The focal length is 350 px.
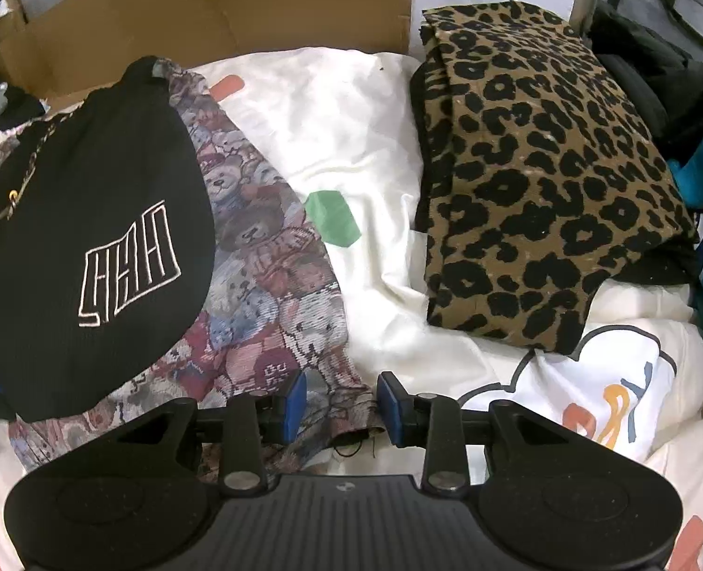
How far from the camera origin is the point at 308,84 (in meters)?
0.31

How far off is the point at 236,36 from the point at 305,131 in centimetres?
26.4

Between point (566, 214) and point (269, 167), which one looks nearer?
point (566, 214)

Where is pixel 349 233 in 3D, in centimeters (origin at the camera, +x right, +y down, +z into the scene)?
(-0.1, -3.2, 21.6)

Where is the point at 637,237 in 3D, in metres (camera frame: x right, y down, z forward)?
(0.170, -0.030, 0.153)

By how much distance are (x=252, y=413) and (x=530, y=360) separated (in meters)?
0.15

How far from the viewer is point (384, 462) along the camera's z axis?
0.14m

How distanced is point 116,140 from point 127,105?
0.07 metres

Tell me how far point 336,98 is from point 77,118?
1.087 feet

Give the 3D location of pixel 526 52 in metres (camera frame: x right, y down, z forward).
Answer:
(0.132, -0.178, 0.194)

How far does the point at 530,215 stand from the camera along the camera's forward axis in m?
0.17

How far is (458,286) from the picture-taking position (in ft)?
0.55

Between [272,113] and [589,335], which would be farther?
[272,113]

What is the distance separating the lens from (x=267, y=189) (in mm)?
218

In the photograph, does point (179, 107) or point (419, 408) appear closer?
point (419, 408)

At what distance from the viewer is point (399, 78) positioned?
1.010ft

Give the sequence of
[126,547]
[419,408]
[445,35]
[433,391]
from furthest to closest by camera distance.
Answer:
[445,35] > [433,391] > [419,408] > [126,547]

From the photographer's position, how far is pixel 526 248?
0.17 metres

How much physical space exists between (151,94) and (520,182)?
38.5cm

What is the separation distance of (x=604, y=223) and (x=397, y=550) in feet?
0.67

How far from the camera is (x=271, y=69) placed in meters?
0.34

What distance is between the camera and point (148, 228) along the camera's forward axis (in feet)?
0.71

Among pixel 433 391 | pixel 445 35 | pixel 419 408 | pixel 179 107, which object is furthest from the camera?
pixel 179 107
